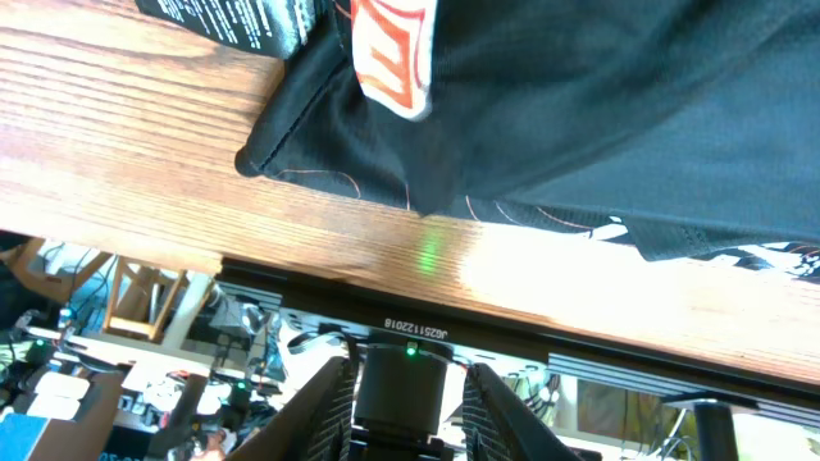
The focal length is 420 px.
(1) What left/right and up/down correction puts the black cloth at x=596, y=90 dead ahead of the jaws?
Solution: Move 5.1 centimetres to the right and 5.7 centimetres up.
(2) Tell me how far into the scene the black cloth at x=596, y=90 sits, measured from the camera.
Solution: The camera is 11.3 centimetres from the black cloth at x=596, y=90.
